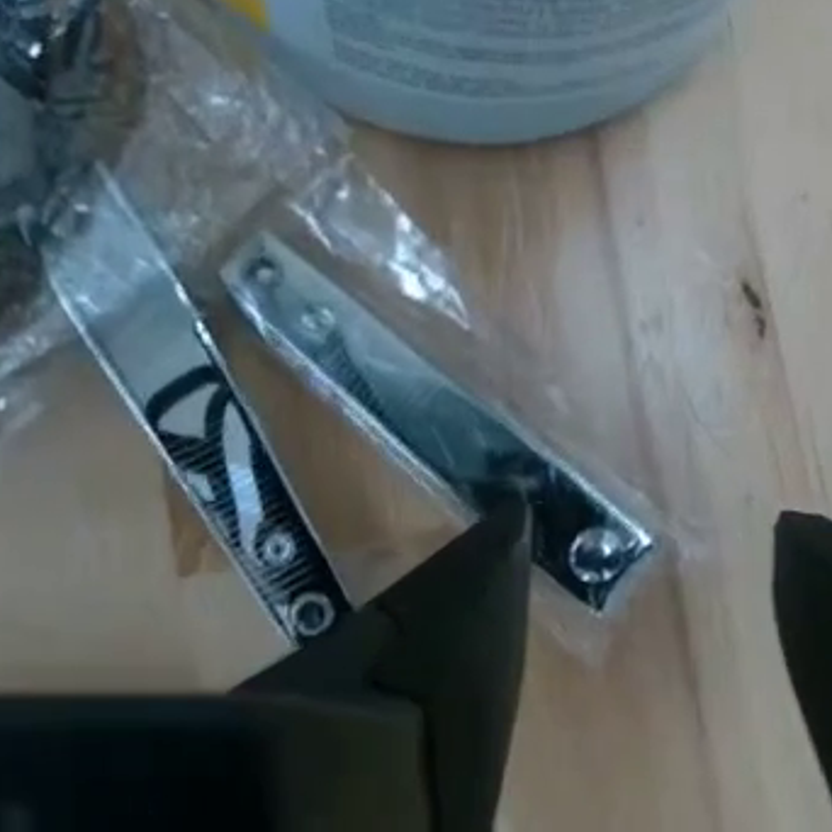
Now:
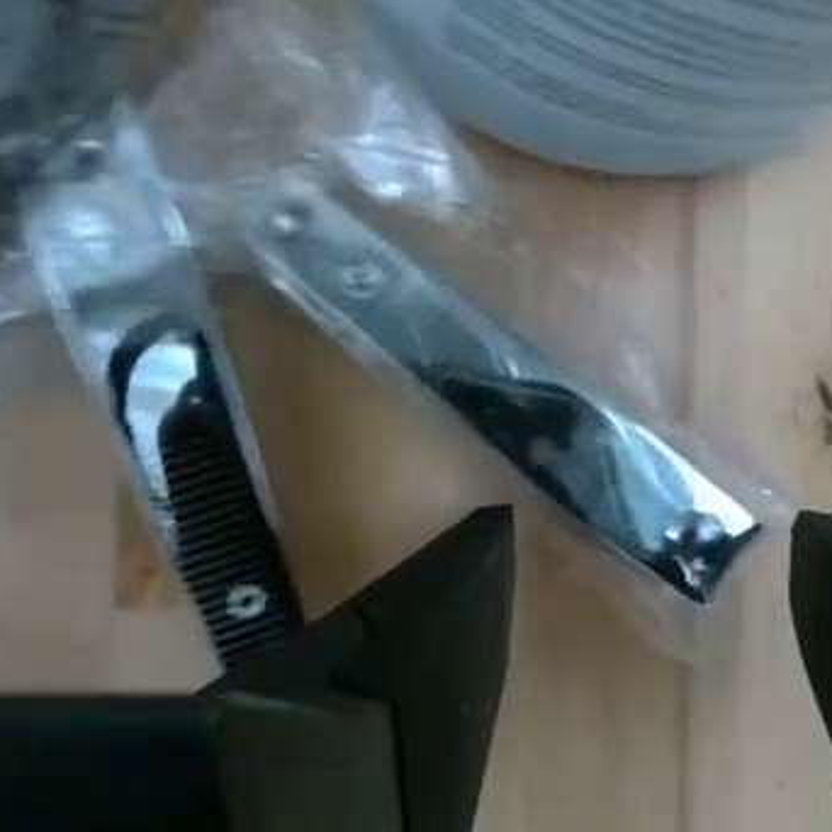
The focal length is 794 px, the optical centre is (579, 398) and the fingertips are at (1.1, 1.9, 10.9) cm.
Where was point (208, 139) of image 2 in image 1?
[166, 182]
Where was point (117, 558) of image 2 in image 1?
[171, 535]
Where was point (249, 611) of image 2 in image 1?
[281, 556]
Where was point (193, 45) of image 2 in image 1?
[142, 109]
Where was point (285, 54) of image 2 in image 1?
[212, 101]
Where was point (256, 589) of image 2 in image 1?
[284, 539]
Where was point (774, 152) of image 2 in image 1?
[656, 86]
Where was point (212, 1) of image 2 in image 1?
[148, 70]
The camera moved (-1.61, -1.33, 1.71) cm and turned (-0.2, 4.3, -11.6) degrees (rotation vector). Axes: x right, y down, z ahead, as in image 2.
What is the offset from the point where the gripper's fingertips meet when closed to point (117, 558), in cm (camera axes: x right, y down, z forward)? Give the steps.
Match in image 1: (171, 535)
Lens distortion: small
Without the rotation = (171, 535) rotated by (0.2, -4.3, 11.6) degrees = (73, 443)
Shift in y = 443 - 558 = -115 px
Pixels from centre = 443 - 398 = 45 px
Depth = (focal length × move down - pixels from centre × move ahead) / shift = (794 × (-1.33) - 45 × 1.71) / (-115) = (-1056.02 - 76.95) / (-115) = -1132.97 / (-115) = 9.9 cm
Right of the camera = (x - centre x) × depth / focal length = (117 - 579) × 9.9 / 794 = -5.8 cm
Down from the camera = (y - centre y) × depth / focal length = (558 - 398) × 9.9 / 794 = 2.0 cm
From the fingertips = (right, down, depth) - fingertips = (-5.8, 2.0, 9.9) - (1.1, 1.9, 10.9) = (-6.9, 0.1, -1.0) cm
If I closed now, would that point be between the fingertips? no
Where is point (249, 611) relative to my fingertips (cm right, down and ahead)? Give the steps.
Match in image 1: (281, 556)
Lens distortion: small
Without the rotation = (281, 556) rotated by (0.2, -4.3, 11.6) degrees = (185, 487)
Shift in y = 487 - 611 = -124 px
Pixels from centre = 487 - 398 = 89 px
Depth = (focal length × move down - pixels from centre × move ahead) / shift = (794 × (-1.33) - 89 × 1.71) / (-124) = (-1056.02 - 152.19) / (-124) = -1208.21 / (-124) = 9.7 cm
Right of the camera = (x - centre x) × depth / focal length = (249 - 579) × 9.7 / 794 = -4.0 cm
Down from the camera = (y - centre y) × depth / focal length = (611 - 398) × 9.7 / 794 = 2.6 cm
From the fingertips = (right, down, depth) - fingertips = (-4.0, 2.6, 9.7) - (1.1, 1.9, 10.9) = (-5.1, 0.7, -1.2) cm
If I closed now, would that point be between the fingertips? no
